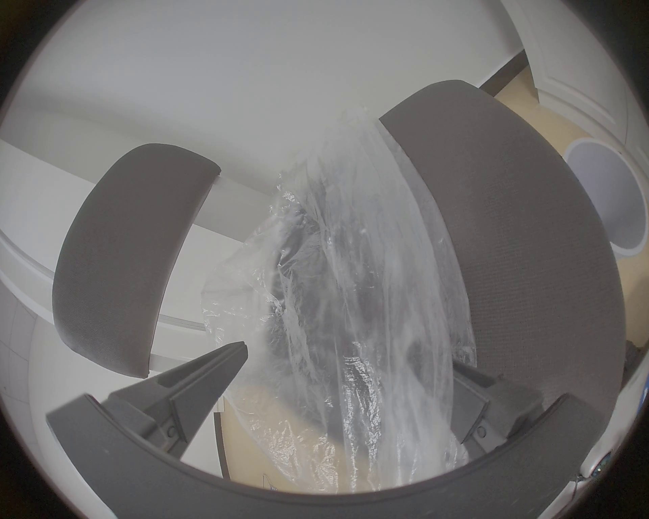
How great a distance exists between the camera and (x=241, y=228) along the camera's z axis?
0.378m

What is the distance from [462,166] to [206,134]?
24.85 inches

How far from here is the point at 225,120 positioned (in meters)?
0.384

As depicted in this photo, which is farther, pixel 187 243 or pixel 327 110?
pixel 327 110

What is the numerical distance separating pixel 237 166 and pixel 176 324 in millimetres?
685

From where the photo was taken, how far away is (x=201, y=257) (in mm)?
403

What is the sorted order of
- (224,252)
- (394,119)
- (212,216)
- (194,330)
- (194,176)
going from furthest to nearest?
1. (194,330)
2. (224,252)
3. (212,216)
4. (194,176)
5. (394,119)

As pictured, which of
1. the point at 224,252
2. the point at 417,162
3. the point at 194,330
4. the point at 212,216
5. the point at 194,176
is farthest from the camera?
the point at 194,330

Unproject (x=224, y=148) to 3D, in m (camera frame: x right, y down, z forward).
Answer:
(-0.312, -0.351, 0.445)

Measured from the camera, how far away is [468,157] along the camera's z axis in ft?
0.307

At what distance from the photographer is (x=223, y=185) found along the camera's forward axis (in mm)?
308

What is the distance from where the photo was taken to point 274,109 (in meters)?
0.401

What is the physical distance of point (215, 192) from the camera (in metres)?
0.304

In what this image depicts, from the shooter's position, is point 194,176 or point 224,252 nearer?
point 194,176

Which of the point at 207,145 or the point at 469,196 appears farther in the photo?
the point at 207,145

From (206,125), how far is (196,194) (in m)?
0.326

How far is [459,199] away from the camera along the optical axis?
0.334ft

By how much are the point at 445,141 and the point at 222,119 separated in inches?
22.58

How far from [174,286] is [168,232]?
1.258 ft

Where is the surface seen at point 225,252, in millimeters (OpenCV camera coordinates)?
(-252, -18, 408)

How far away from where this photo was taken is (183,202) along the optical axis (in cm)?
24.1

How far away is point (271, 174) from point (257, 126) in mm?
169

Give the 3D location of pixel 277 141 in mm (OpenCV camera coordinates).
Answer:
(-148, -375, 474)
